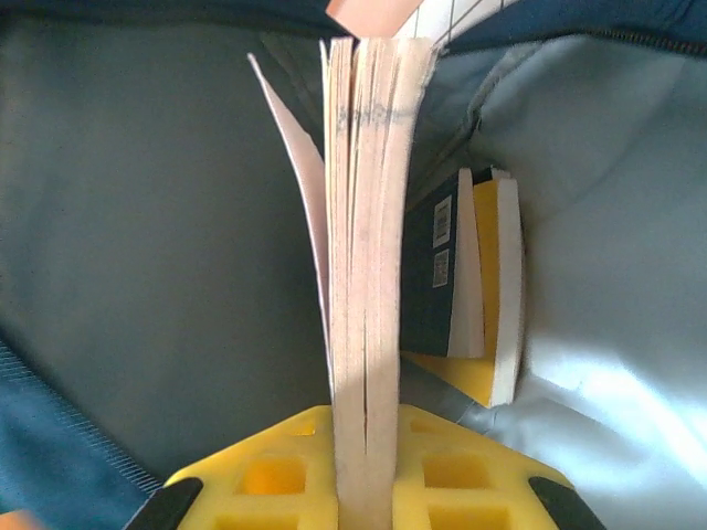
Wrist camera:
Q: If I'm looking through this camera, how far away is the spot at pixel (359,481)?
A: about 63 mm
Q: If I'm looking through this camera, how far away is the spot at pixel (277,485)?
A: about 73 mm
Q: If I'm looking through this camera, how far away is the spot at pixel (458,20)?
A: about 529 mm
Q: If I'm looking through this camera, how far away is the spot at pixel (414,20)?
A: about 656 mm
